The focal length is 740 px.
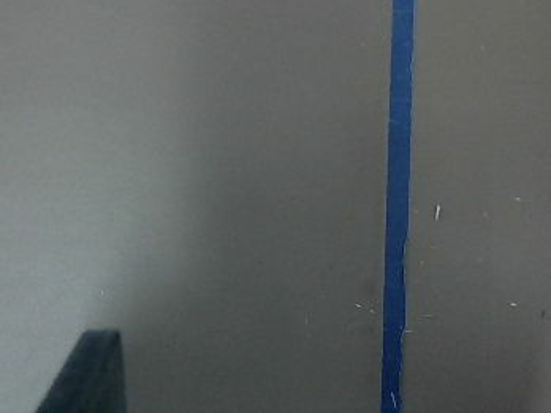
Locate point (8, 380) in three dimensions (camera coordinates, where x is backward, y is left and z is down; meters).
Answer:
(-0.338, 0.119, 0.077)

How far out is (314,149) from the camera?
1.057 feet

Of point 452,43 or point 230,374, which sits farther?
point 230,374

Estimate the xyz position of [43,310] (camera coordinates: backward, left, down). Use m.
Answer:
(-0.334, 0.103, 0.046)

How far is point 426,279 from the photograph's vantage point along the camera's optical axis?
1.075 feet

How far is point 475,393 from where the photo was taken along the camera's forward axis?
333 mm

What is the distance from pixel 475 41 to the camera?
0.315 metres

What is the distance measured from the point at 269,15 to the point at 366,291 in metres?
0.128

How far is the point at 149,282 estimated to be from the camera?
33.1cm

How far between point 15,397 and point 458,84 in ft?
0.788

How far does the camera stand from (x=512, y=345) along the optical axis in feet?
1.084

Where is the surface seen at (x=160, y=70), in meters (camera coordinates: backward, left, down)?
(-0.320, 0.050, -0.059)

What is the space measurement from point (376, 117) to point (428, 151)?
27 mm

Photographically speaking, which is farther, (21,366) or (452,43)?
(21,366)

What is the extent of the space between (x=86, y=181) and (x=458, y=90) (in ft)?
0.548

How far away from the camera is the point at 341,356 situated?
0.333m

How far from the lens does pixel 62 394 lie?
121 millimetres

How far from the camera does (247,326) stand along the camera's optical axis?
33.2cm

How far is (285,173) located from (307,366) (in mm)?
87

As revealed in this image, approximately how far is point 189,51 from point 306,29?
0.169 feet
